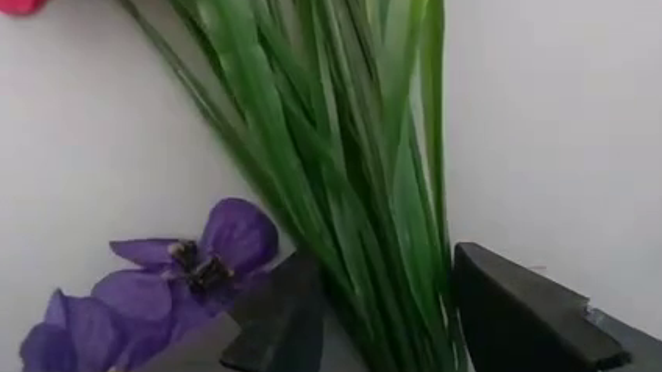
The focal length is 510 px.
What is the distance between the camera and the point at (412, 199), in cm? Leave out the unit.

10.5

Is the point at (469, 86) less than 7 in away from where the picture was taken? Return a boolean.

True

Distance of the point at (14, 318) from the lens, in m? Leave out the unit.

0.098

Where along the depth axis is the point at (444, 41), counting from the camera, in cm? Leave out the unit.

10.9

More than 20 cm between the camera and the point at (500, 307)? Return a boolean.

False

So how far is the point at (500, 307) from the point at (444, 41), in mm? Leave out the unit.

59

